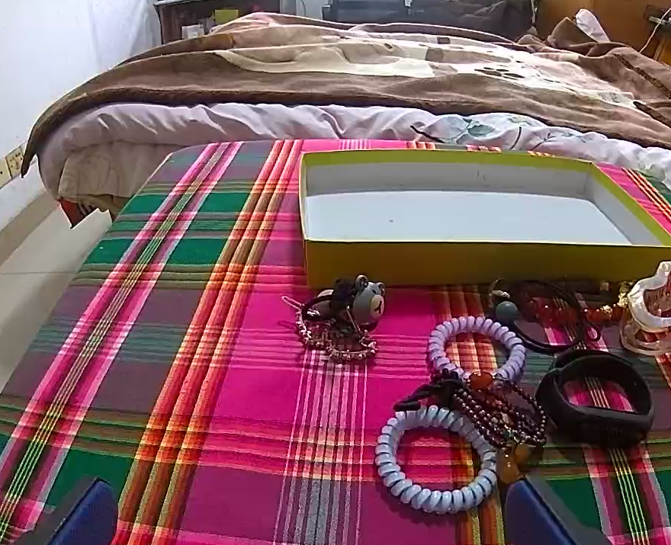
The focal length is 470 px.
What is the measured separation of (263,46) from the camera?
1169 mm

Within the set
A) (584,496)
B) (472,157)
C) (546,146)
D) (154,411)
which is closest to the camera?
(584,496)

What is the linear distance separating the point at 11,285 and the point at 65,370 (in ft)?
4.16

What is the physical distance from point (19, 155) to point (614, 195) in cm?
172.3

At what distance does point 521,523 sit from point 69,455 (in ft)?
0.65

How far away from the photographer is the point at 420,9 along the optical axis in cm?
234.3

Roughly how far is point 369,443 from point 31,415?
0.581 feet

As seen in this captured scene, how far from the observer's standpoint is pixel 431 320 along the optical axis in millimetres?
266

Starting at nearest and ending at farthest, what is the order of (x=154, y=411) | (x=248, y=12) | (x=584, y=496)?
1. (x=584, y=496)
2. (x=154, y=411)
3. (x=248, y=12)

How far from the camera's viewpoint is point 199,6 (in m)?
2.37

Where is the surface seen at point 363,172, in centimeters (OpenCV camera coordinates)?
(2.4, -8.7, 40.1)

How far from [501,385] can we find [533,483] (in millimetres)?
127

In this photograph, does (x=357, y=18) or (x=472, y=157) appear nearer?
(x=472, y=157)

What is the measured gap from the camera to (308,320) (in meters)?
0.26

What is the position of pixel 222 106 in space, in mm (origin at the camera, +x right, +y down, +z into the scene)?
(-194, -298, 775)

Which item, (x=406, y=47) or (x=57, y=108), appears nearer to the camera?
(x=57, y=108)

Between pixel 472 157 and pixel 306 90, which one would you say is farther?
pixel 306 90

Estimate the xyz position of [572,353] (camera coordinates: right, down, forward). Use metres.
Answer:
(0.126, 0.039, 0.224)

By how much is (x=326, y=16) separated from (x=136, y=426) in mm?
2844

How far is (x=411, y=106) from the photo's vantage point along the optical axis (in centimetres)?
81.2

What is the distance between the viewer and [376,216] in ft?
1.18

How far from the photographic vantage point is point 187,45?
1049mm

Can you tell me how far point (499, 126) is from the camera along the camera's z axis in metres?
0.75
